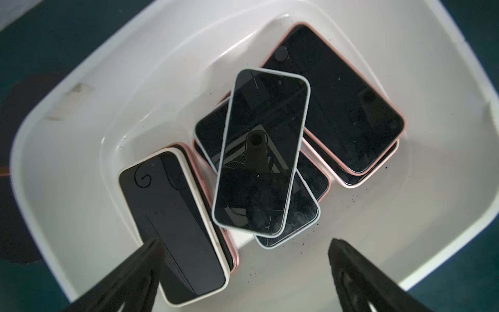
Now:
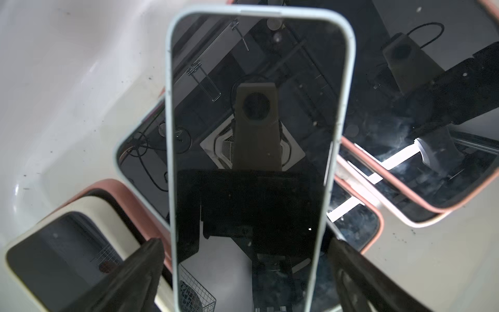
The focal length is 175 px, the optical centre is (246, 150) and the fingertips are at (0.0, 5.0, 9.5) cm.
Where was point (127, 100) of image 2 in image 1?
[196, 103]
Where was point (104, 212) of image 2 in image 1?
[182, 156]
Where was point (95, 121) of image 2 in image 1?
[175, 112]
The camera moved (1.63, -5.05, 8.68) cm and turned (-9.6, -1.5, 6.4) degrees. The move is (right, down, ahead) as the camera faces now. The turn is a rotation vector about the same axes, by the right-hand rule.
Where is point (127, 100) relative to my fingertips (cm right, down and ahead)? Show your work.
Match in image 1: (196, 103)
Lens distortion: small
Without the rotation = (196, 103) rotated by (9.6, 1.5, -6.4) degrees = (191, 76)
Disparity in x = 191 - 127 = 64 px
Pixels from centre = 191 - 246 = -55 px
Depth = (focal length · move right - pixels from centre · move ahead) / disparity = (175 · 1.63 - (-55) · 8.68) / 64 = (285.25 - (-477.4)) / 64 = 762.65 / 64 = 11.9 cm
Right of the camera ≈ -8.1 cm
Down from the camera ≈ -3.2 cm
Offset = (right, down, depth) - fingertips = (-8.1, -3.2, 11.9) - (0.0, 5.0, 9.5) = (-8.1, -8.2, 2.4) cm
Between the fingers? no
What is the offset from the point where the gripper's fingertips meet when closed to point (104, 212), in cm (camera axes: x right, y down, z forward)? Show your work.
Match in image 1: (182, 156)
Lens distortion: small
Without the rotation = (182, 156) rotated by (9.6, 1.5, -6.4) degrees = (186, 134)
Disparity in x = 186 - 104 = 82 px
Pixels from centre = 186 - 246 = -60 px
Depth = (focal length · move right - pixels from centre · move ahead) / disparity = (175 · 1.63 - (-60) · 8.68) / 82 = (285.25 - (-520.8)) / 82 = 806.05 / 82 = 9.8 cm
Right of the camera ≈ -8.0 cm
Down from the camera ≈ 3.3 cm
Offset = (right, down, depth) - fingertips = (-8.0, 3.3, 9.8) - (0.0, 5.0, 9.5) = (-8.0, -1.7, 0.3) cm
Between the fingers? no
